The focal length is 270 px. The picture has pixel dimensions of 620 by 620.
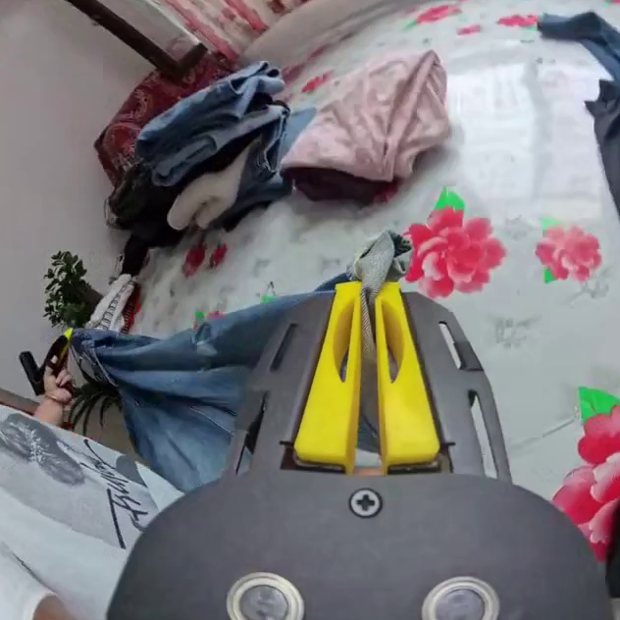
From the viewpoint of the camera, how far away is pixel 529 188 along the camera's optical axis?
331 millimetres

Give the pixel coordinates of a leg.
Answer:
(377, 255)

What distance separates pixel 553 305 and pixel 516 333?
2.62 inches

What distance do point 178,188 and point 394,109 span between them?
28.58 inches

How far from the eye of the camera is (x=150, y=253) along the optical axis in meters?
1.534

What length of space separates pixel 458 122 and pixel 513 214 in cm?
29.2

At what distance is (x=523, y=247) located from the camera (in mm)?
321

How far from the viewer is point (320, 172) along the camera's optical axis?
552 millimetres

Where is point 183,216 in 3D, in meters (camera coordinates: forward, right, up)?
(0.911, -0.461, 0.323)

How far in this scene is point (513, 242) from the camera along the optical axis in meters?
0.333

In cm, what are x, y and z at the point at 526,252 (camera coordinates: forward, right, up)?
(31.6, 31.5, 8.1)

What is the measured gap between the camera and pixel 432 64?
1.330ft

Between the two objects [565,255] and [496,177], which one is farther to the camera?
[496,177]

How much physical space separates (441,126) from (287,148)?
1.510 ft

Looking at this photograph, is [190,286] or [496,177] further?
[190,286]

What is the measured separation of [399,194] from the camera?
49.9 centimetres

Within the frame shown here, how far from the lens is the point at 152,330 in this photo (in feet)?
3.601
